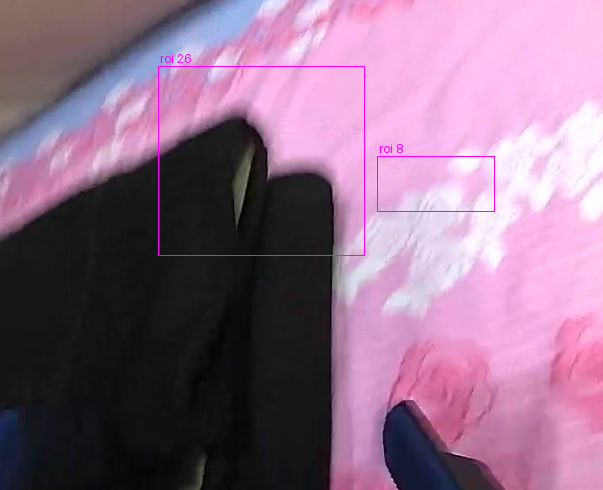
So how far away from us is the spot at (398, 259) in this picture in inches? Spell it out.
Eight inches
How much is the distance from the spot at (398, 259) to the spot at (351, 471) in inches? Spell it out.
Three inches
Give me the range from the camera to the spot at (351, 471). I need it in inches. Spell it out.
Six inches
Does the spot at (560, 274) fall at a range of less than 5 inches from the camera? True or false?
False
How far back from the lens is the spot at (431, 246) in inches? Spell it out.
Eight inches
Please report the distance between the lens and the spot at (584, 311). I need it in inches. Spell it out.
Six inches
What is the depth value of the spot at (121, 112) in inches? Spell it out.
Eighteen inches
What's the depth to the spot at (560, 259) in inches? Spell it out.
Seven inches
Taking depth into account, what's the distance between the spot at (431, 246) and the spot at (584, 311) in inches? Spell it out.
Three inches
